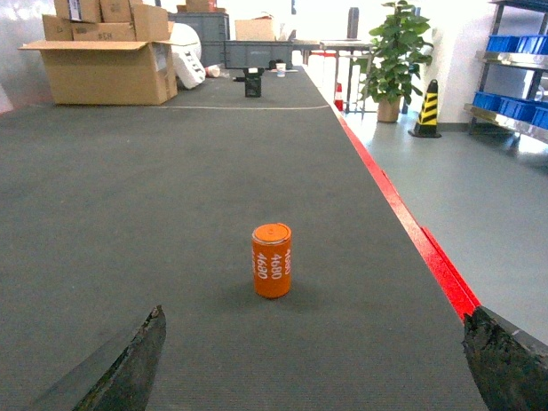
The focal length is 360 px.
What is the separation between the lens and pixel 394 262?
19.10 inches

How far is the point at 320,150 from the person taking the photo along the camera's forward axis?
95.1cm

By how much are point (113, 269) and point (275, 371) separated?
10.58 inches

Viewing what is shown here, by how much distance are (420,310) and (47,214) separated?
2.010 ft

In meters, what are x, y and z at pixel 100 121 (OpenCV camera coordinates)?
(-0.614, -0.299, 1.273)

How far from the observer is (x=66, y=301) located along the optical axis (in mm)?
415

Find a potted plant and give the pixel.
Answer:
[393, 49]

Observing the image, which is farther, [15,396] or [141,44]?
[141,44]

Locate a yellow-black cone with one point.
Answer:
(425, 107)

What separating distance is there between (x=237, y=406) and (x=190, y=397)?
42 millimetres

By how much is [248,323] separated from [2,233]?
17.49 inches

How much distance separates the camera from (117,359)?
0.076 m

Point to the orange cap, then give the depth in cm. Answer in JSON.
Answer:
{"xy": [271, 259], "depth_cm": 39.2}

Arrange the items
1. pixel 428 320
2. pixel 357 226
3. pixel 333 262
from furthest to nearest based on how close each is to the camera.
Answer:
pixel 357 226
pixel 333 262
pixel 428 320

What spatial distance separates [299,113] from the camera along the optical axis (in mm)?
1373

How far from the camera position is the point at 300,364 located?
33.3cm

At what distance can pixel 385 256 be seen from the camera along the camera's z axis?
0.499 metres

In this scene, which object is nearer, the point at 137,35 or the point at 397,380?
the point at 397,380

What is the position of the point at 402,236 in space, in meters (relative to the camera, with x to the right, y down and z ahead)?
(0.200, 0.049, 0.547)

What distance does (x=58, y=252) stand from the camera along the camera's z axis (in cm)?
50.9
